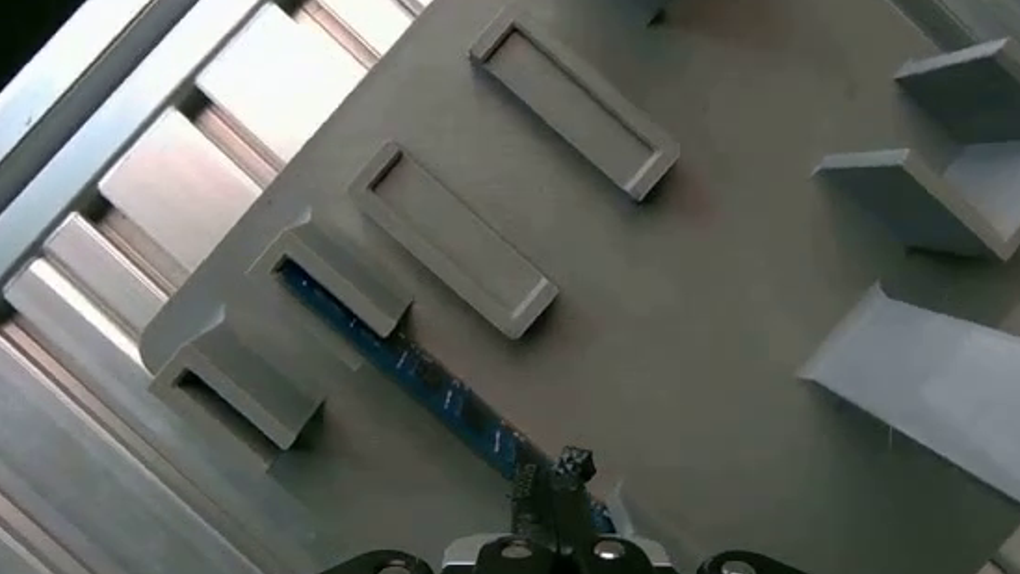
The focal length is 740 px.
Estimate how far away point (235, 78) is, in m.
0.202
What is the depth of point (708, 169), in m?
0.198
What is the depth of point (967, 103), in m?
0.183
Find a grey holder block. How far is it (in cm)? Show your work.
Position in the image: (396, 192)
Endpoints: (366, 166), (538, 316)
Span in pixels = sqrt((538 - 366)^2 + (316 - 166)^2) = 228 px
Real span: about 5.8 cm
Depth = focal length * real span / span in pixels = 740 * 5.8 / 228 = 18.8 cm
